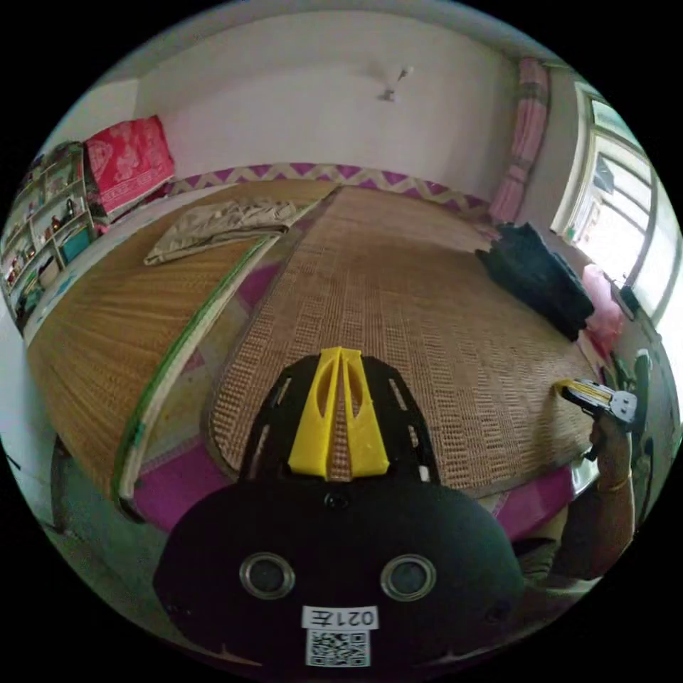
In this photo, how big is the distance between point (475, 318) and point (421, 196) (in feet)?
6.50

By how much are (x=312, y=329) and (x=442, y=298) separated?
1.053 ft

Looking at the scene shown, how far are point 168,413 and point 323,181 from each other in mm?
2235

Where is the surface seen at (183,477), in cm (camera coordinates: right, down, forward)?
(-19.7, 15.7, 16.6)

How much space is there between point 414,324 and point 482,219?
7.686 ft

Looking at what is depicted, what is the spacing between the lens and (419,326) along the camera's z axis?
0.37 m

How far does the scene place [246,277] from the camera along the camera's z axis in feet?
1.40

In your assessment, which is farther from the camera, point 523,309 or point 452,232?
point 452,232

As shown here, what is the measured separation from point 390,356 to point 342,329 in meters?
0.09

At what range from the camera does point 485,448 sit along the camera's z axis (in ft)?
0.74

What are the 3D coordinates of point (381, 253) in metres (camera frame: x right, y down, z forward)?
(0.108, -0.281, 0.555)

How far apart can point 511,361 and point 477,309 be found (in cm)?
15.8

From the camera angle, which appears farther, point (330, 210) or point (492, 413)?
point (330, 210)

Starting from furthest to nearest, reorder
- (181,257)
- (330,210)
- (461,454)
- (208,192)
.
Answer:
(208,192) → (330,210) → (181,257) → (461,454)

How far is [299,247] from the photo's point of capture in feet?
1.67

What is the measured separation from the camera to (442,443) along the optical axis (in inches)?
9.01

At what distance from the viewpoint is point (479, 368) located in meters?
0.32

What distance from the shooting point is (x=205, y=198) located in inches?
43.31

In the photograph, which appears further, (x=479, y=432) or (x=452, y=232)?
(x=452, y=232)

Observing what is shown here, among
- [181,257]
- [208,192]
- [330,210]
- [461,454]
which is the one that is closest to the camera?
[461,454]

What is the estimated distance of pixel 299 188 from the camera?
1176 millimetres

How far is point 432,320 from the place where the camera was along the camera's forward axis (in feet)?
1.26

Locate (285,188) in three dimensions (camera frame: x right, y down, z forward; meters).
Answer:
(-0.441, -1.178, 1.177)
